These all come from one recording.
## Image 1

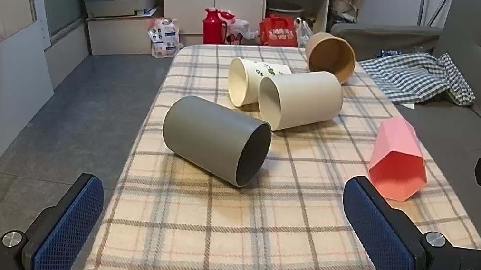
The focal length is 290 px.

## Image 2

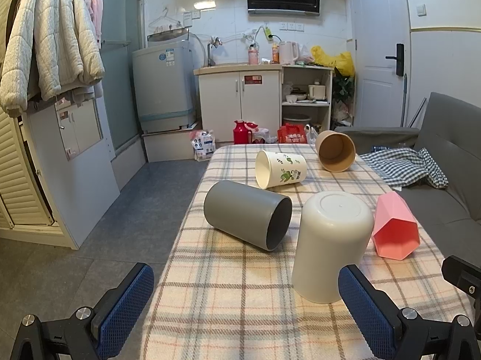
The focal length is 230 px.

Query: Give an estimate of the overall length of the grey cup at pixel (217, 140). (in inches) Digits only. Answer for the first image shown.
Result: 4.7
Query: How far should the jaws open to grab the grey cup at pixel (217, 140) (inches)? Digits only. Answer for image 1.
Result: 2.7
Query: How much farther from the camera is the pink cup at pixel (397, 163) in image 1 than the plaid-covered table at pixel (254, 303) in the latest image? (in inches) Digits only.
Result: 1.3
